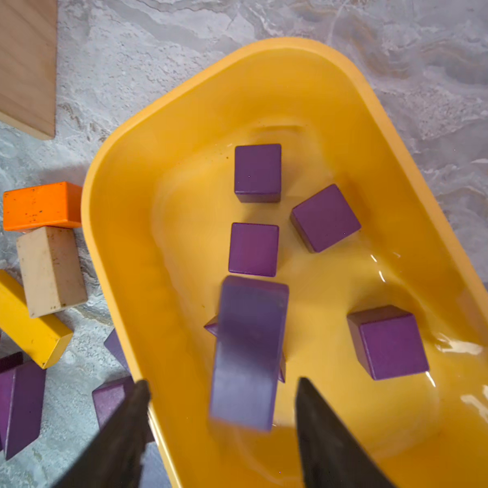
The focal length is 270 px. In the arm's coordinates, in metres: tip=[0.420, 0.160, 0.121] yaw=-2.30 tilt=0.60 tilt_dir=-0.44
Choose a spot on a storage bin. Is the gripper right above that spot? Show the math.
Storage bin: at (123, 253)
Spot straight below the gripper: (225, 383)
Error right in the picture ≈ -0.074 m
Error up in the picture ≈ 0.050 m
Picture right, in the arm's axes = (cos(yaw), sin(yaw)) = (cos(-2.30), sin(-2.30)) = (-0.666, -0.746)
Picture up, in the arm's axes = (-sin(yaw), cos(yaw)) = (0.746, -0.666)
Move = error right * picture right + error up * picture up = -0.074 * (-0.666, -0.746) + 0.050 * (0.746, -0.666) = (0.087, 0.022) m
Target = tip + move = (0.420, 0.160) + (0.087, 0.022) = (0.507, 0.182) m
Length of the move = sqrt(0.087^2 + 0.022^2) = 0.090 m
Lined up (within 0.02 m)? 0.090 >= 0.02, so no
